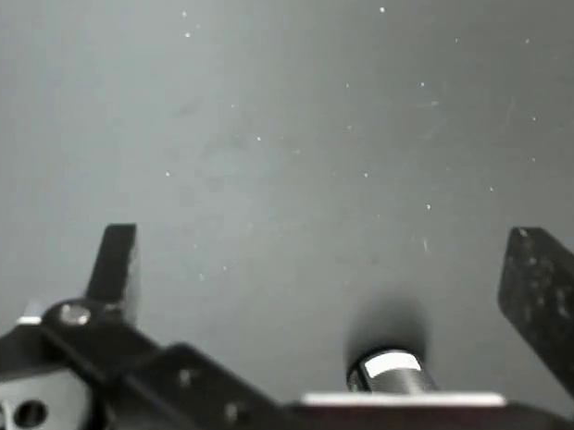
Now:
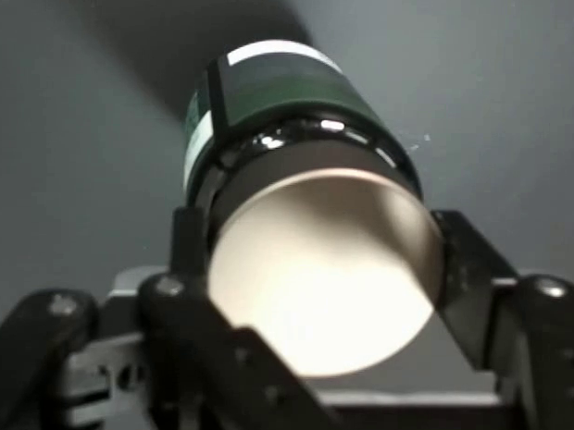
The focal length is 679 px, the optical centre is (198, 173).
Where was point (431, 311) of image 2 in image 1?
moved
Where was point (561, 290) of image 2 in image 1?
on the gripper
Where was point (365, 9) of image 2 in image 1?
out of view
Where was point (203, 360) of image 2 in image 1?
on the gripper
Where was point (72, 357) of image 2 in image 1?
on the gripper
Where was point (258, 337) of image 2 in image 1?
on the gripper
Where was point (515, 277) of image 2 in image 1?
on the gripper
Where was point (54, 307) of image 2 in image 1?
on the gripper
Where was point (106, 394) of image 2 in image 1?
on the gripper
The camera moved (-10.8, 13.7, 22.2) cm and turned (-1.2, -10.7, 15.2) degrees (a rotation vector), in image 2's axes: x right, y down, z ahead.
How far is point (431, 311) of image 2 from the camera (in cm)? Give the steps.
Same point in image 1: it moved, so can't triangulate
Estimated depth ≈ 16.0 cm
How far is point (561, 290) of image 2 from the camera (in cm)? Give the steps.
Same point in image 1: it moves with the camera, so can't triangulate
Estimated depth ≈ 12.4 cm
